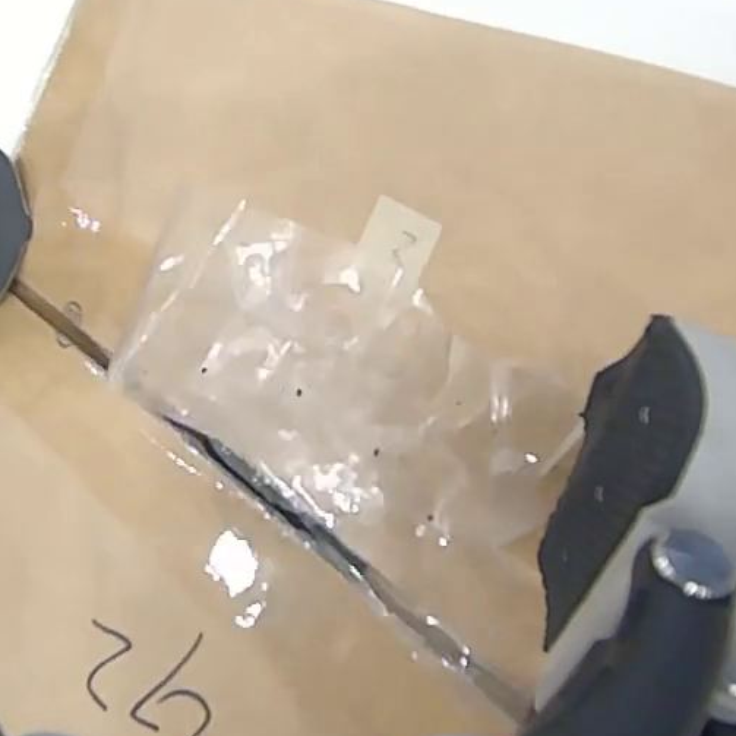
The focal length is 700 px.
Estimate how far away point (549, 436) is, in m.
0.128
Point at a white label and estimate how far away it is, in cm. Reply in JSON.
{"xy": [395, 243], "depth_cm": 15.3}
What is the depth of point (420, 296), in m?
0.148
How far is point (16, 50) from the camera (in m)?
0.533
